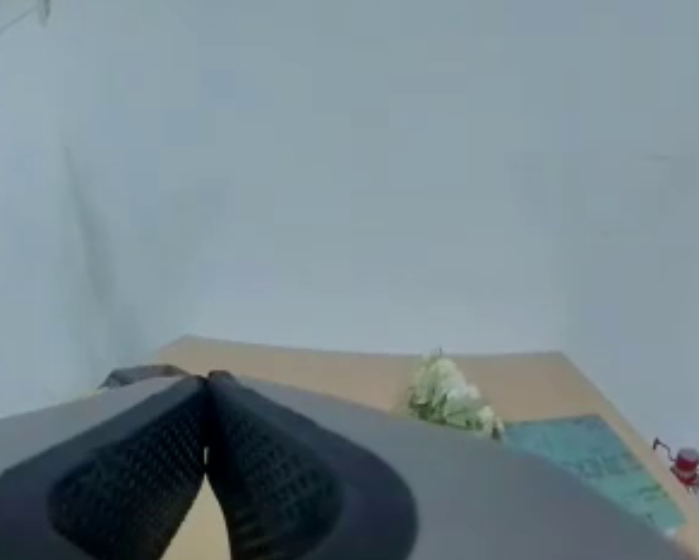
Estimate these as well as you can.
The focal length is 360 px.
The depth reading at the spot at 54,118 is 110 cm.
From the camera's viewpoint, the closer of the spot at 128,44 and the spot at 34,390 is the spot at 128,44.
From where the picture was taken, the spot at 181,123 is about 105 cm away.
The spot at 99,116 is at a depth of 108 cm.
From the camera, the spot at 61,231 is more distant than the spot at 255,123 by 16 cm.
